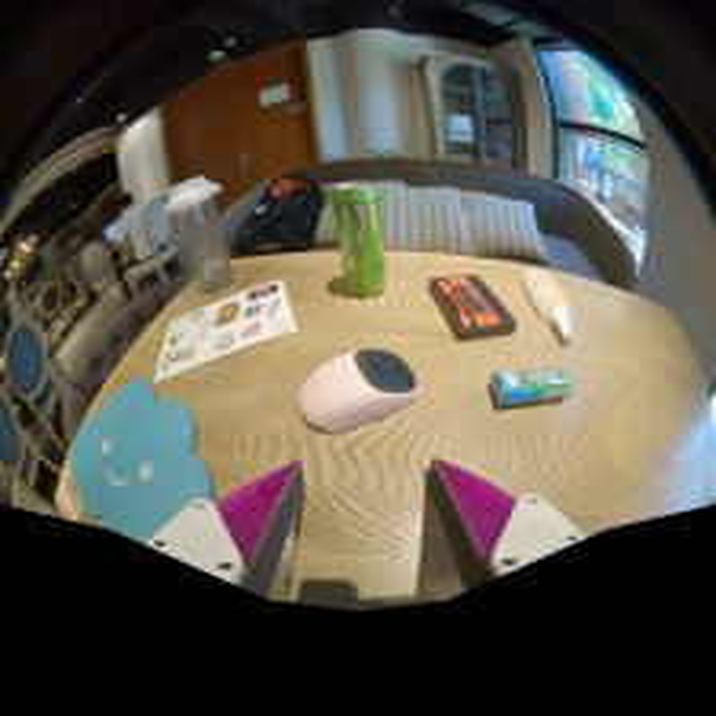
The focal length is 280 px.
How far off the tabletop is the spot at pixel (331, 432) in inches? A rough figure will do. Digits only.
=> 0
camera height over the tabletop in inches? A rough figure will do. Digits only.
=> 8
